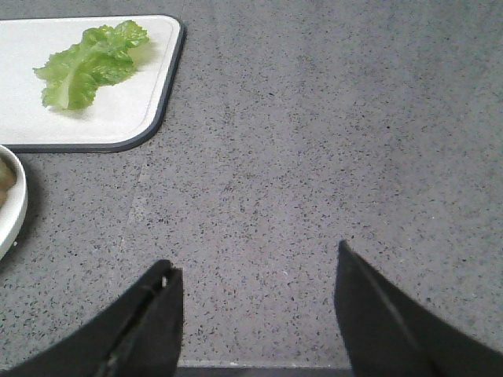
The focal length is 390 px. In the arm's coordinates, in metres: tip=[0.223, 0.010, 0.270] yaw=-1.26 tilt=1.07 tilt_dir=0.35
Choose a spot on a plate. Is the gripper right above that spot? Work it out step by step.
Plate: pixel (12, 211)
Spot straight below the gripper: below the image
Gap right in the image: about -0.217 m
Gap up in the image: about 0.143 m
Image right, in the arm's axes = (cos(yaw), sin(yaw)) = (cos(-1.26), sin(-1.26)) = (0.306, -0.952)
Image up, in the arm's axes = (-sin(yaw), cos(yaw)) = (0.952, 0.306)
Move = gap right * image right + gap up * image up = -0.217 * (0.306, -0.952) + 0.143 * (0.952, 0.306) = (0.070, 0.250) m
New position = tip + move = (0.223, 0.010) + (0.070, 0.250) = (0.293, 0.260) m
Length of the move = sqrt(0.070^2 + 0.250^2) = 0.260 m
Lined up (within 0.02 m)? 0.260 >= 0.02, so no
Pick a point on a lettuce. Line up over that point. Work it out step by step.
Lettuce: pixel (74, 72)
Spot straight below the gripper: below the image
Gap right in the image: about -0.203 m
Gap up in the image: about 0.311 m
Image right, in the arm's axes = (cos(yaw), sin(yaw)) = (cos(-1.26), sin(-1.26)) = (0.306, -0.952)
Image up, in the arm's axes = (-sin(yaw), cos(yaw)) = (0.952, 0.306)
Move = gap right * image right + gap up * image up = -0.203 * (0.306, -0.952) + 0.311 * (0.952, 0.306) = (0.234, 0.288) m
New position = tip + move = (0.223, 0.010) + (0.234, 0.288) = (0.457, 0.298) m
Length of the move = sqrt(0.234^2 + 0.288^2) = 0.371 m
Lined up to begin with (within 0.02 m)? 0.371 >= 0.02, so no
